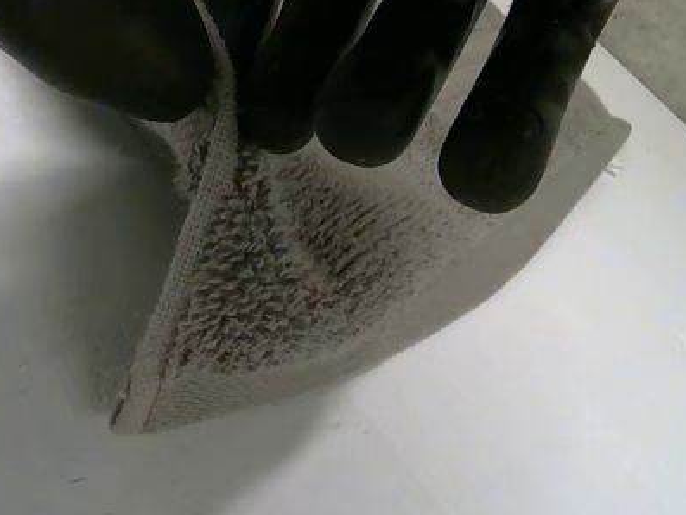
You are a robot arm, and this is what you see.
In the actual world, the spot at 629,56 is how far from the spot at 71,137 (cm)?
Answer:
About 57.2 centimeters apart.
In the actual world, the spot at 453,389 is how far from the spot at 522,377 (cm)?
Answer:
About 3.5 centimeters apart.
In the actual world, the spot at 261,111 is how far from the spot at 510,151 (cm)?
Answer:
About 4.7 centimeters apart.
From the camera's point of view, which is nearer: the spot at 261,111 or the spot at 522,377?
Answer:
The spot at 261,111 is closer to the camera.
Distance of the spot at 71,137 from the lens (cm)?
Answer:
About 16.3 centimeters from the camera.
how far away is the spot at 453,389 from the camera in this shot
Report lengths in cm.
Answer:
19.9 centimeters.
What's the range from the camera to the spot at 629,56 (cm)?
Answer:
Estimated at 61.4 centimeters.
checking depth order, the spot at 510,151 or the spot at 539,514 nearer the camera?
Answer:
The spot at 510,151 is in front.
